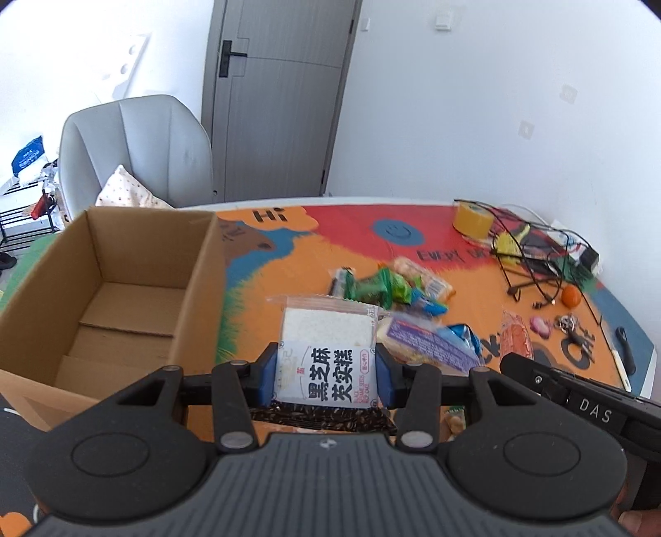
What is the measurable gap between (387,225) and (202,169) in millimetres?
592

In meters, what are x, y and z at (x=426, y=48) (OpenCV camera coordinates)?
(0.433, -0.992, 1.016)

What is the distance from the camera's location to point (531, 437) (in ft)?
0.169

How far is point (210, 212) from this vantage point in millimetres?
269

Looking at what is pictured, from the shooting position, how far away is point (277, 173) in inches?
76.37

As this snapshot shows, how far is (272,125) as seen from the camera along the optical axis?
1720 millimetres

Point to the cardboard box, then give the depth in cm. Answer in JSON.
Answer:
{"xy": [103, 289], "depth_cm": 28.3}

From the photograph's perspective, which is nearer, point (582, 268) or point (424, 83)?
point (582, 268)

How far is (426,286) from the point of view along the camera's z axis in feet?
1.209

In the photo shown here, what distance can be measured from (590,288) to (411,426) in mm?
747

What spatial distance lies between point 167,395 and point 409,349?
0.223 m

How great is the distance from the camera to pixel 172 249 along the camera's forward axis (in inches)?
11.16

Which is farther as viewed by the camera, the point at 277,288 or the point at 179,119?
the point at 179,119

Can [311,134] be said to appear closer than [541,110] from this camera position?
No

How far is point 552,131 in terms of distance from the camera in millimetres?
642

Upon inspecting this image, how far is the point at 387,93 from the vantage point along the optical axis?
1340mm

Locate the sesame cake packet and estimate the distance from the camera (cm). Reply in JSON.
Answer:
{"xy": [328, 351], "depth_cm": 13.4}

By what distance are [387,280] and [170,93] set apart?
1.719m

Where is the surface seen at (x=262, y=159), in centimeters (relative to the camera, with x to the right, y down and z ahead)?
(-41.2, -75.0, 184.1)
